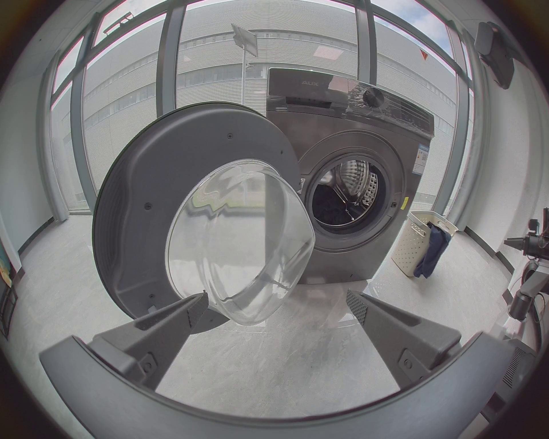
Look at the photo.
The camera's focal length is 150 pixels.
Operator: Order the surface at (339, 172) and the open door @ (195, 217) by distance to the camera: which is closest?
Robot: The open door @ (195, 217).
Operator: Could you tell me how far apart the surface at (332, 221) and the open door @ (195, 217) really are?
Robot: 596 millimetres.
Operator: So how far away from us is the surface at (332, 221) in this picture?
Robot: 647 millimetres.
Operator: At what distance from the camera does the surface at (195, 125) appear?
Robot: 133 millimetres.
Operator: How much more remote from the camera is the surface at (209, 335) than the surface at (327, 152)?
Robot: 68 millimetres.
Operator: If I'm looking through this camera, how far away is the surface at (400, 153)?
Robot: 370 millimetres.
